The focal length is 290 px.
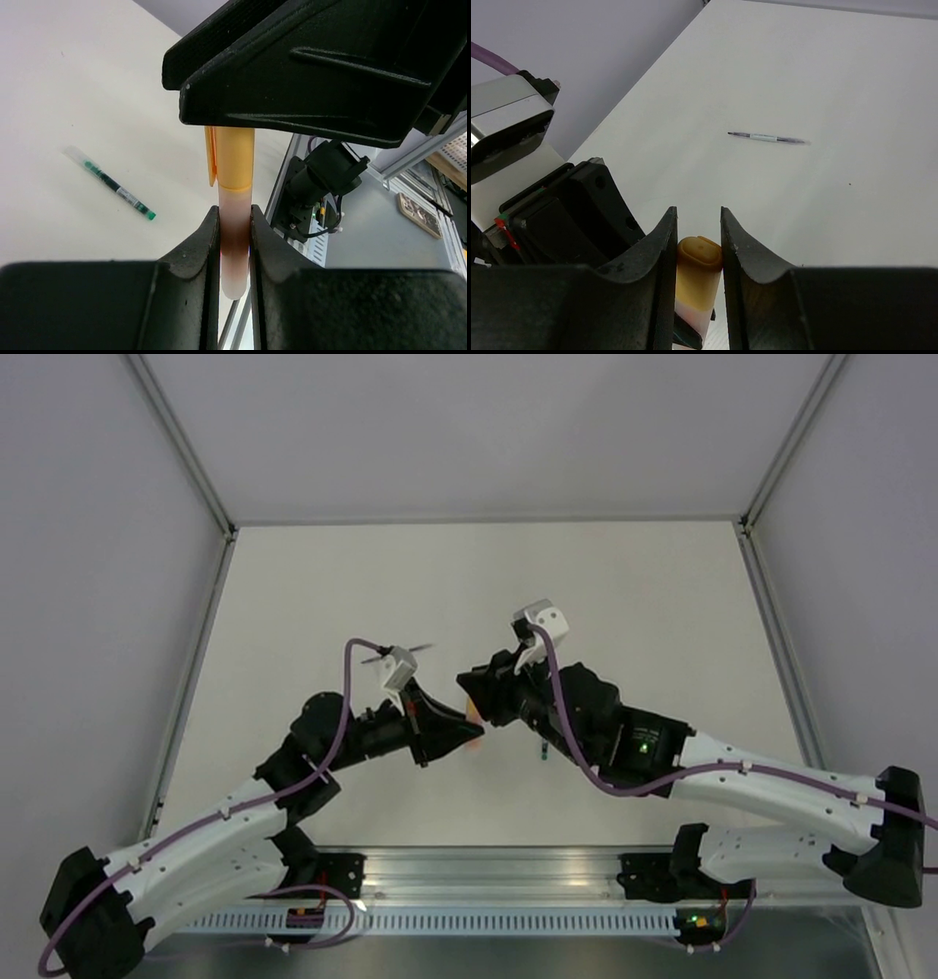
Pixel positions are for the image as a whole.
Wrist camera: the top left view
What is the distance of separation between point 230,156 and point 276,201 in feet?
1.389

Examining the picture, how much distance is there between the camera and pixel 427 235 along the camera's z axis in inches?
28.83

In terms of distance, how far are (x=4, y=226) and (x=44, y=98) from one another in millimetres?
193

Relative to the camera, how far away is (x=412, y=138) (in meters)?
0.709

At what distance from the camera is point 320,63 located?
0.085 meters

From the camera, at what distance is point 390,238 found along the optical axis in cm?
64.1

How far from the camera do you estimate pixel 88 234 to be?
323mm

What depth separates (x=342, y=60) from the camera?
0.280 feet

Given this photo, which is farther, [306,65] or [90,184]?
[90,184]

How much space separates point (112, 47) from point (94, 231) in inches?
14.59

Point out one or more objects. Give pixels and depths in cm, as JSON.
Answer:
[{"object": "yellow-orange cap", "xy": [233, 156], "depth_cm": 10.0}, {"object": "dark green pen", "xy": [113, 183], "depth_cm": 36.6}, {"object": "pink-orange marker", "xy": [234, 244], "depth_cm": 12.9}]

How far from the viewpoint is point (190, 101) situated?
0.257ft

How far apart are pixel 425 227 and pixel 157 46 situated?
783 millimetres

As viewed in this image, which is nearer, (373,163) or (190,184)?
(190,184)

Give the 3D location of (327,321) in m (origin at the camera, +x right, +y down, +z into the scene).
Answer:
(0.010, 0.016, 0.031)

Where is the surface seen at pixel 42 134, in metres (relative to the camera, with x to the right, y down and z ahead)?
(-0.250, -0.054, 0.362)

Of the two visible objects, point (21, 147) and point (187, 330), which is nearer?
point (187, 330)

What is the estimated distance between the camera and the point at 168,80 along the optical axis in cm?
10.0
